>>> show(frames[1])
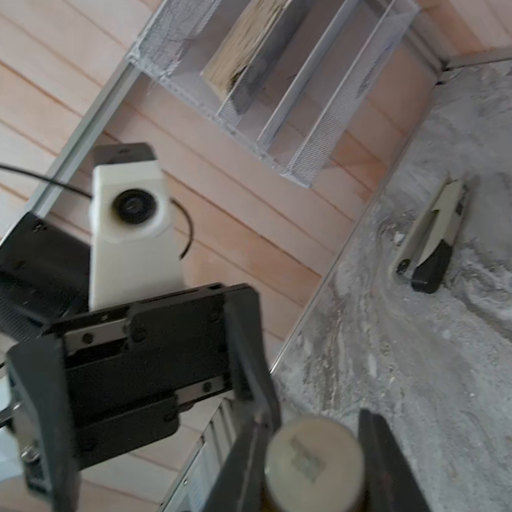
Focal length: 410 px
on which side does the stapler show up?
Right.
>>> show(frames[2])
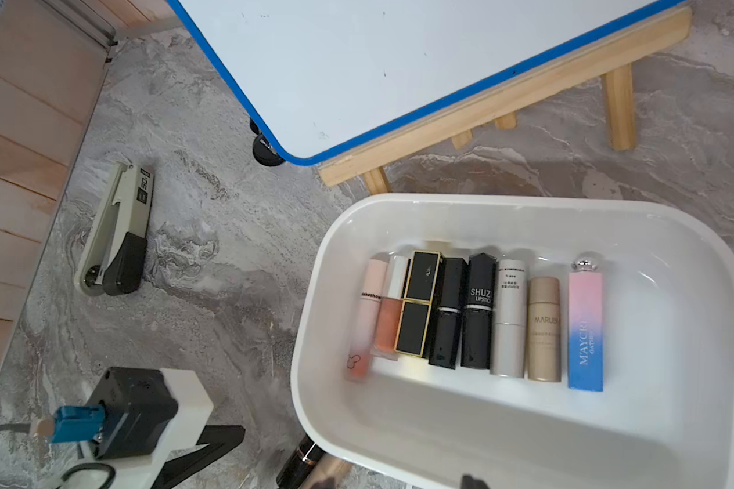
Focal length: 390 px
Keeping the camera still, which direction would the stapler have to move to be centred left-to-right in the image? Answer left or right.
Right.
